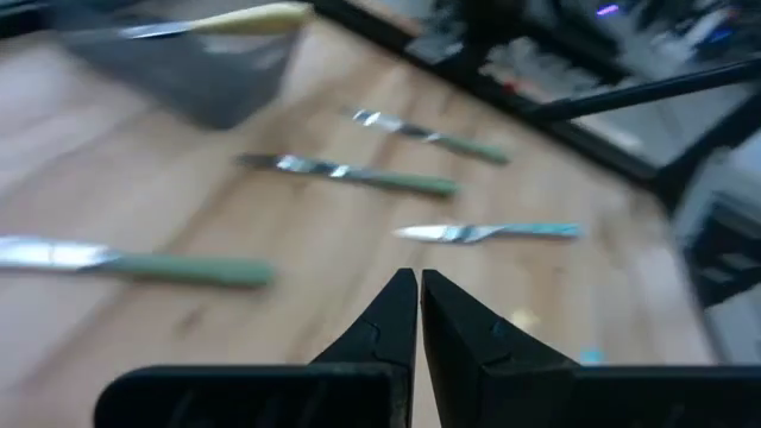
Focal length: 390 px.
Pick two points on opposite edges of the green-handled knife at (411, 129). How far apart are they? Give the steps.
True size ≈ 21.3 cm
Edge pixels: (345, 111), (507, 157)
Apparent size = √((507 - 345)² + (157 - 111)²) = 168 px
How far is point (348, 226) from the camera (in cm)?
32.6
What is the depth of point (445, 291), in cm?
8.8
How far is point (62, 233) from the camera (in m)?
0.24
